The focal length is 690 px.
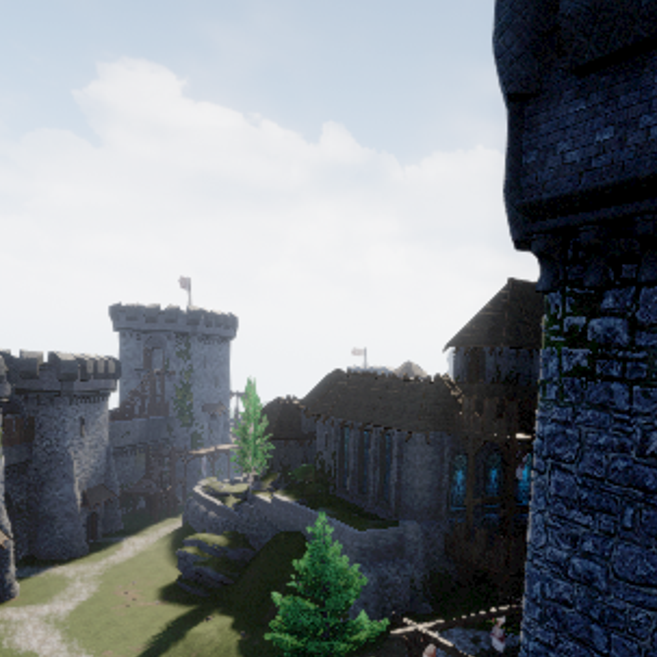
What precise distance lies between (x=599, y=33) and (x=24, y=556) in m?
65.7

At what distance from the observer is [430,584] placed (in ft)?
138

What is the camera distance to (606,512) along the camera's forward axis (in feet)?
30.3

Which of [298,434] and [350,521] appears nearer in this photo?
[350,521]

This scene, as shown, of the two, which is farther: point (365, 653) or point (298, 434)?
point (298, 434)

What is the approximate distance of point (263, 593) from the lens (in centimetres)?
4543

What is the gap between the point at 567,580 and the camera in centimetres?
977

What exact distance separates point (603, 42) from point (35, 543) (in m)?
65.2

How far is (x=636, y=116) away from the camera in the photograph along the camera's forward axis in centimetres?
902

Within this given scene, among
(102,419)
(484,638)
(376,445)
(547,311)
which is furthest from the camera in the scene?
(102,419)

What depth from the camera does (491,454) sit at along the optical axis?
46.2 metres

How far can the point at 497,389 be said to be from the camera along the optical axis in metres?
48.2

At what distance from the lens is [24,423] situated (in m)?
64.3

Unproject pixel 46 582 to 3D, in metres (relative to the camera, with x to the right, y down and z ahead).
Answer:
(-21.30, 20.01, 55.99)

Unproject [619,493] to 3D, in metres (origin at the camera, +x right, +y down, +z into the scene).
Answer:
(4.12, 2.32, 9.07)

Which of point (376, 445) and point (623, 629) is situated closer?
point (623, 629)

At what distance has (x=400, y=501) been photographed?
147 ft

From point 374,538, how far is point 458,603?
6.66 meters

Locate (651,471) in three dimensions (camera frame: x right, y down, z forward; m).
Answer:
(4.37, 1.91, 8.62)

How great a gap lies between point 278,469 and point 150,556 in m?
13.5

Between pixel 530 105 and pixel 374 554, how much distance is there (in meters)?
34.5

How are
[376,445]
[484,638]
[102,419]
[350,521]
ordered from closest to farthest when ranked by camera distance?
[484,638], [350,521], [376,445], [102,419]

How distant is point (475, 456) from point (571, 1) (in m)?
38.8
